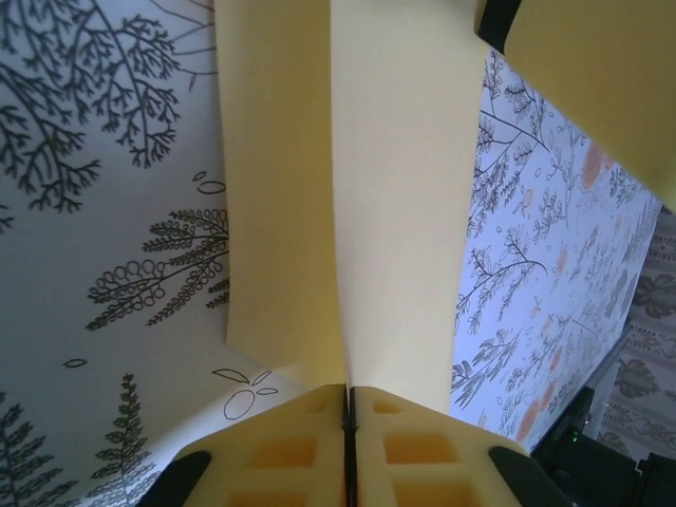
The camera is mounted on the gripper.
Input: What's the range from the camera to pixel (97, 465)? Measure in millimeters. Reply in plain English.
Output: Pixel (97, 465) sits 79 mm from the camera.
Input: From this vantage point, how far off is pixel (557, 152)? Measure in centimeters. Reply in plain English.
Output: The depth of pixel (557, 152) is 20.7 cm.
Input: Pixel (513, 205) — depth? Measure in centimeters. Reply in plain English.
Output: The z-distance from the camera to pixel (513, 205) is 18.6 cm.
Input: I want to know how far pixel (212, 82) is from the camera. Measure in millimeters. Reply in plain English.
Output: Looking through the camera, pixel (212, 82) is about 75 mm away.
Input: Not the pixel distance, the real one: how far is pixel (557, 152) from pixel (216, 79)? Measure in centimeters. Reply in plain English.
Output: The Euclidean distance from pixel (557, 152) to pixel (216, 79) measures 18.8 cm.
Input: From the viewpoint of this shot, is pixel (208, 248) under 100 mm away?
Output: Yes.
